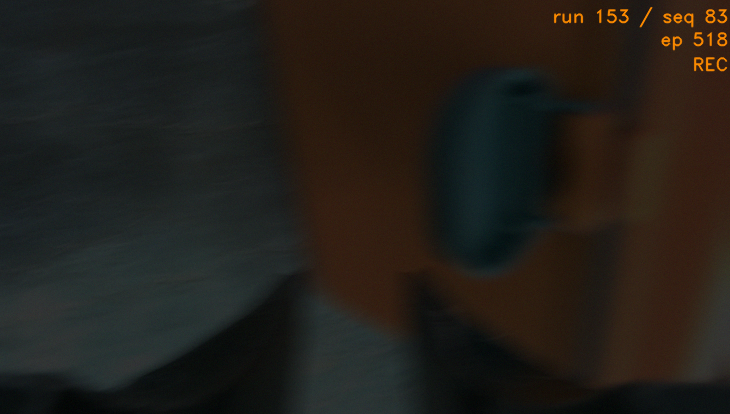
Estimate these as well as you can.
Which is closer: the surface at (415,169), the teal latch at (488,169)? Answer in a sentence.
In the depth comparison of the surface at (415,169) and the teal latch at (488,169), the closer one is the teal latch at (488,169).
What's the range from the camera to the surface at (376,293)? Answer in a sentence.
In camera coordinates, the surface at (376,293) has a depth of 203 millimeters.
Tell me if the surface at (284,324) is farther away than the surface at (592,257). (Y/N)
N
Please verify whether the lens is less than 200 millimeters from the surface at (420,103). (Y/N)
Y
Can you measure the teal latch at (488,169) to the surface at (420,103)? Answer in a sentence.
The distance separating the teal latch at (488,169) and the surface at (420,103) is roughly 38 millimeters.
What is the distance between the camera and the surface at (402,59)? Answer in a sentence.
The distance from the camera to the surface at (402,59) is 142 millimeters.
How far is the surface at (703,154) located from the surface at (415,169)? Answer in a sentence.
Going straight from the surface at (703,154) to the surface at (415,169) covers 76 millimeters.
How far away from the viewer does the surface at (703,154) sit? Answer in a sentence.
From the lens, the surface at (703,154) is about 102 millimeters away.
